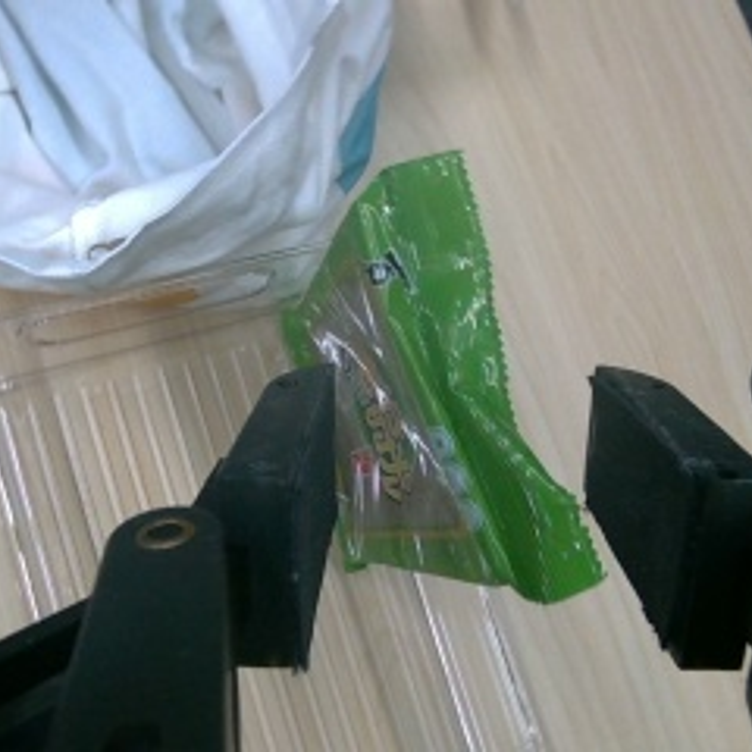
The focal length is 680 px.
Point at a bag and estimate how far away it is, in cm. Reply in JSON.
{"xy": [83, 145], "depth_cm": 27.8}
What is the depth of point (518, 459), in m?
0.164
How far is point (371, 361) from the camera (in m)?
0.202
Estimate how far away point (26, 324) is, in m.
0.278
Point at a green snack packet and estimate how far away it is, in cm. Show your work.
Pixel: (459, 512)
Edges: (352, 208), (479, 581)
Span in the image = sqrt((479 - 352)**2 + (581 - 208)**2) = 394 px
Real span ~ 10.4 cm
Depth = focal length * real span / span in the image = 680 * 10.4 / 394 = 17.9 cm
